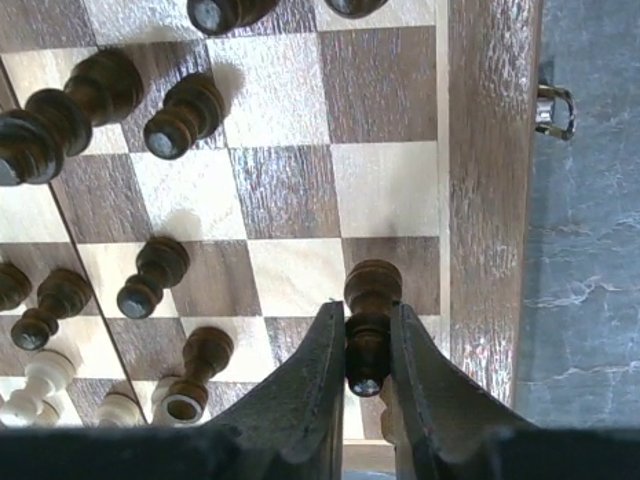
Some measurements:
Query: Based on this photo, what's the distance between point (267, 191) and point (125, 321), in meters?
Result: Straight line: 0.078 m.
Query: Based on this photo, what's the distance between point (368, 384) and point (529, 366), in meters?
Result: Straight line: 0.130 m.
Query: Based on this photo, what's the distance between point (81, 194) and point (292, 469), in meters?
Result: Straight line: 0.166 m.
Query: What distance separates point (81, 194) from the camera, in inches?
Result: I'd estimate 7.5 in.
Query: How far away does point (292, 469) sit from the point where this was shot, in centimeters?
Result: I'd estimate 4.2 cm.
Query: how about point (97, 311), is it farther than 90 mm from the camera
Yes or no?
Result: yes
